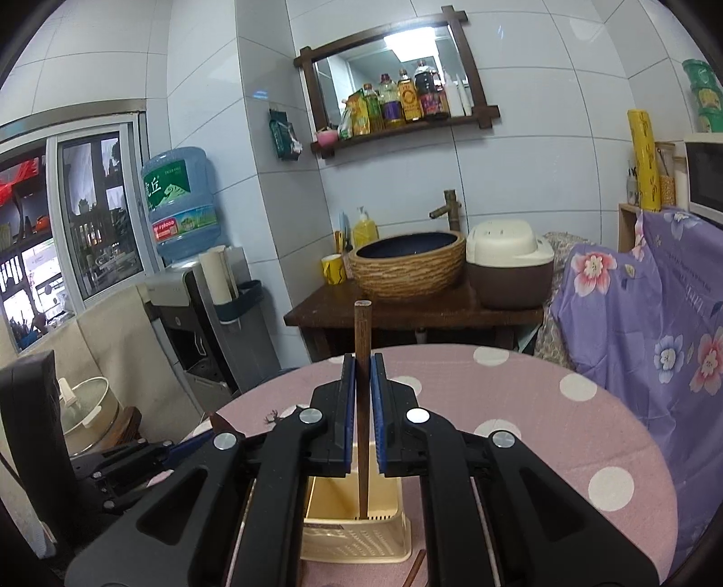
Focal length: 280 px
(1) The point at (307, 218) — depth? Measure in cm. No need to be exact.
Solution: 106 centimeters
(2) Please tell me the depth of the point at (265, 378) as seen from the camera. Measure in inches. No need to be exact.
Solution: 40 inches
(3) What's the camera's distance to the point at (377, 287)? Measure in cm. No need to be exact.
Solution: 80 centimeters
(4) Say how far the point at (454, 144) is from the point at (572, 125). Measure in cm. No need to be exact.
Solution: 51 centimeters
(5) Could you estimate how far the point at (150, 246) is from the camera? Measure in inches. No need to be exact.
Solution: 35 inches
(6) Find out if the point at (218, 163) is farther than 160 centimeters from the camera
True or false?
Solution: false
